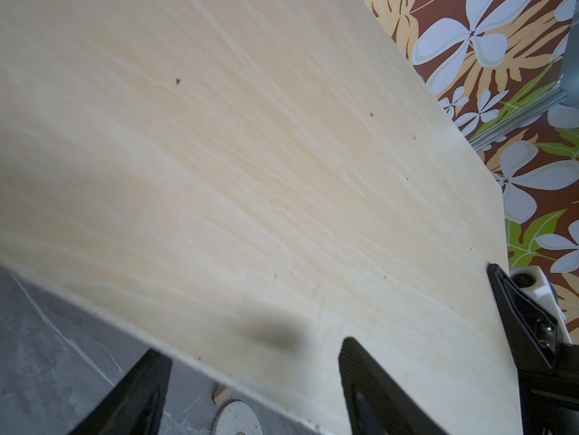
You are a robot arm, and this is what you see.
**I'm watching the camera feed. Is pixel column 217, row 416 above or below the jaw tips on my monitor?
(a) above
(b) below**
(b) below

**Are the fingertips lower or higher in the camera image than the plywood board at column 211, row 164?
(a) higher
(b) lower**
(b) lower

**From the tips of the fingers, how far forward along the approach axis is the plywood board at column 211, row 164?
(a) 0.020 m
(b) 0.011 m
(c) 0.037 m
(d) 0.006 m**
(c) 0.037 m

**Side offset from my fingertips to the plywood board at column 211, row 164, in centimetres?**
1.8 cm to the left

